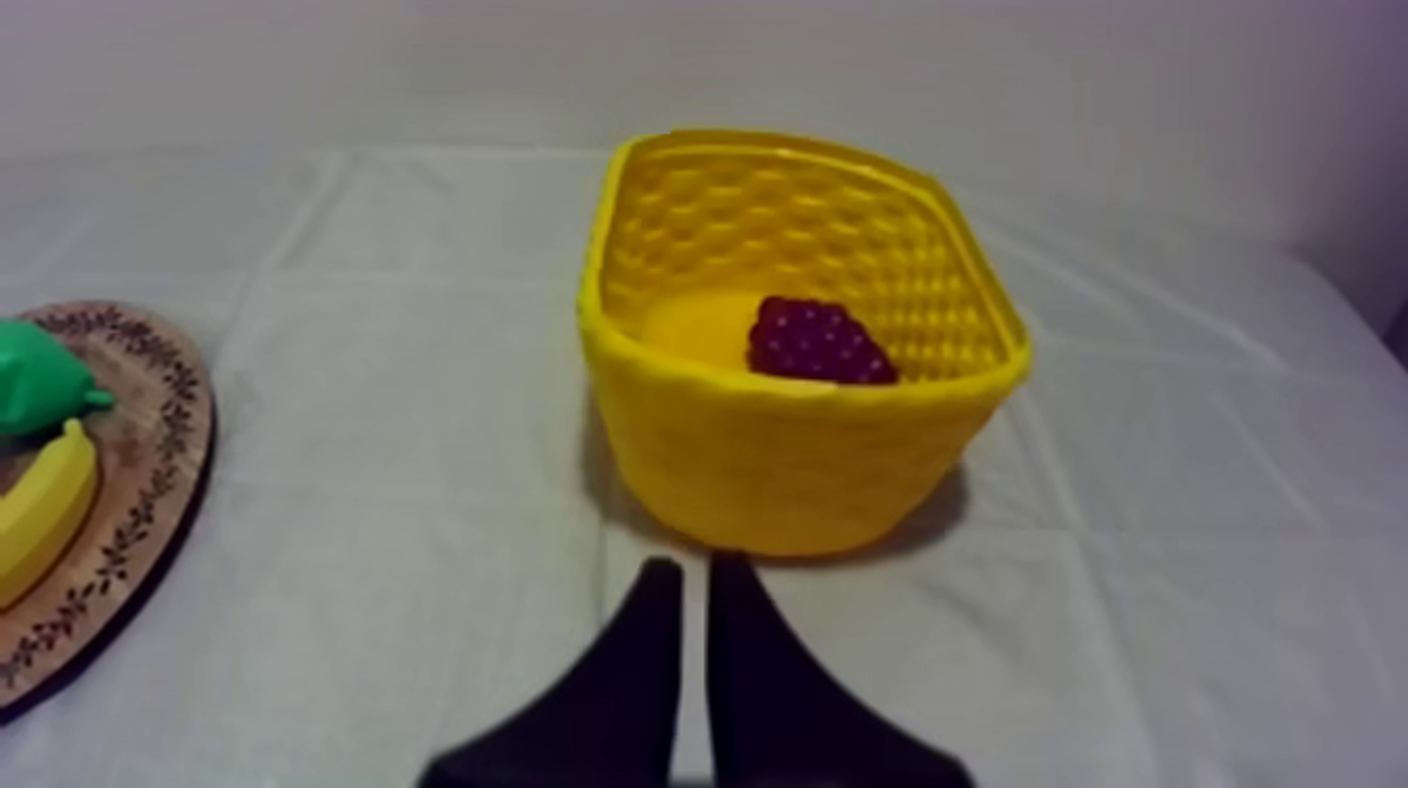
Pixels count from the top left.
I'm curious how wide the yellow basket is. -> It measures about 162 millimeters.
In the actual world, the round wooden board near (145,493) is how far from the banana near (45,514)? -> Estimated: 53 millimeters.
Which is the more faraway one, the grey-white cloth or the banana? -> That would be the grey-white cloth.
